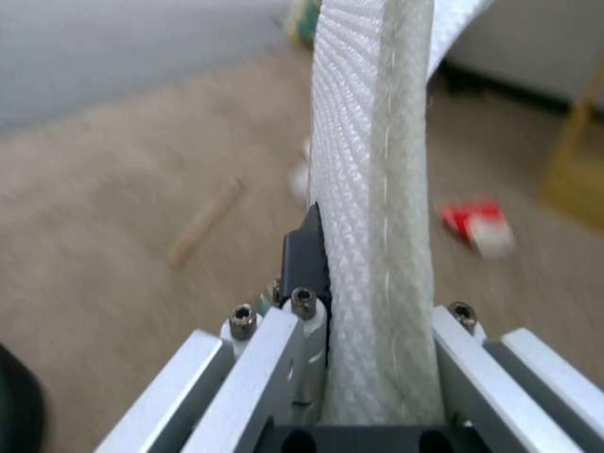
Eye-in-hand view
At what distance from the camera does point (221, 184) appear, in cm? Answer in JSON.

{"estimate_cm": 71.5}

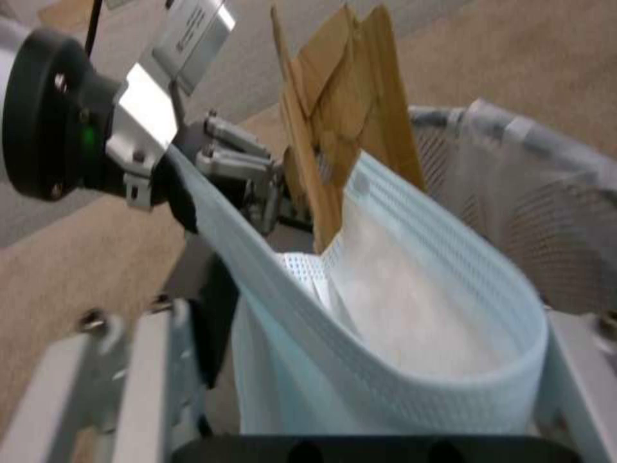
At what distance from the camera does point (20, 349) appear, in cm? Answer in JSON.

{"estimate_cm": 65.9}

